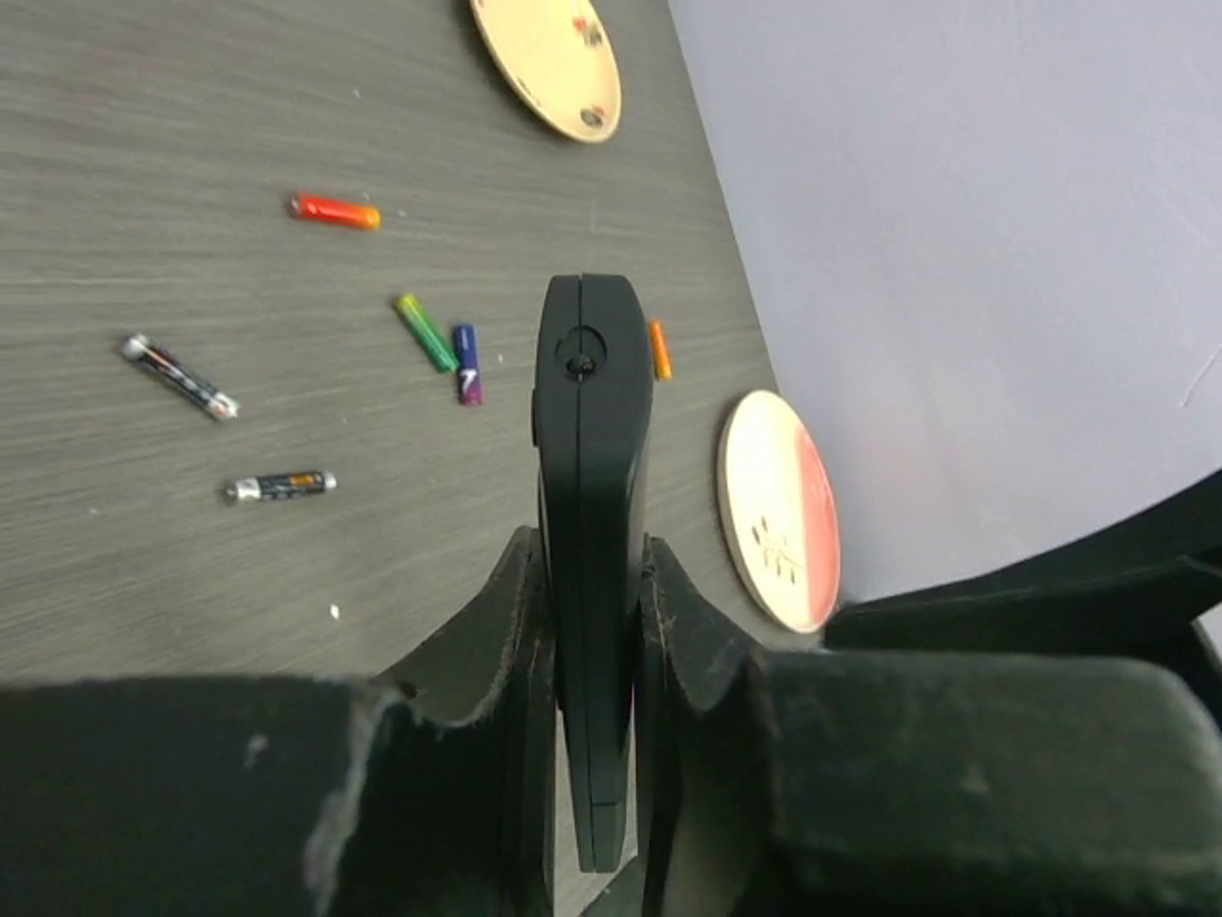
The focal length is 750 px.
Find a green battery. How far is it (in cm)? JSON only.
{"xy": [422, 325], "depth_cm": 36.9}
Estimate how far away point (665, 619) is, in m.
0.098
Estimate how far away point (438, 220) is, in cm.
40.5
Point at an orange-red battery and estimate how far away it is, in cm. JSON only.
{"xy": [312, 209], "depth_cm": 33.2}
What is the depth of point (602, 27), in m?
0.605
